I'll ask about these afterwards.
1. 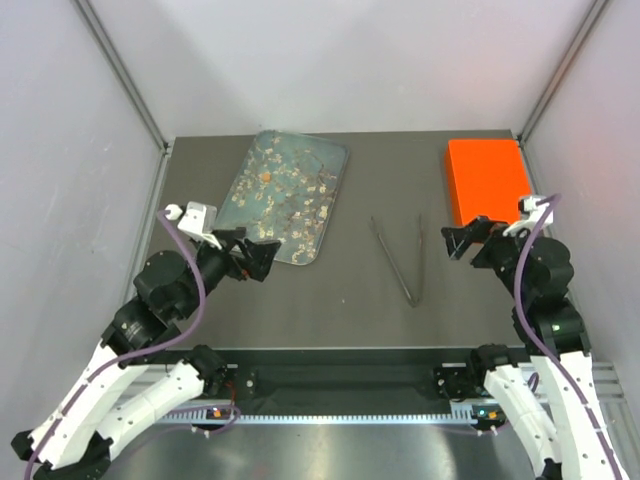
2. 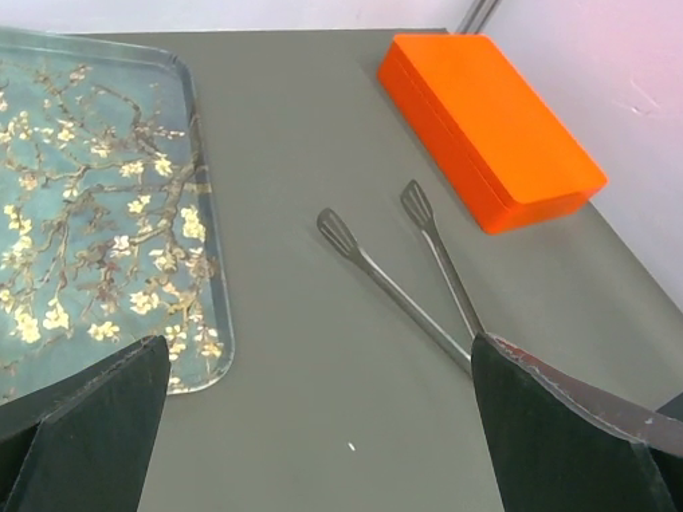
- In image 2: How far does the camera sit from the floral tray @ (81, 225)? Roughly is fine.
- Roughly 49 cm.
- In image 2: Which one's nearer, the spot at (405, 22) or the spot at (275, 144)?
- That's the spot at (275, 144).
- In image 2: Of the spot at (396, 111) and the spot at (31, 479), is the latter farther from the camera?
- no
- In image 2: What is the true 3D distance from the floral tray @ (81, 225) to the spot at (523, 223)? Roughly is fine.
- roughly 54 cm
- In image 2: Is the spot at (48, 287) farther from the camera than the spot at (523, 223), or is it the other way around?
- The spot at (523, 223), I'd say.
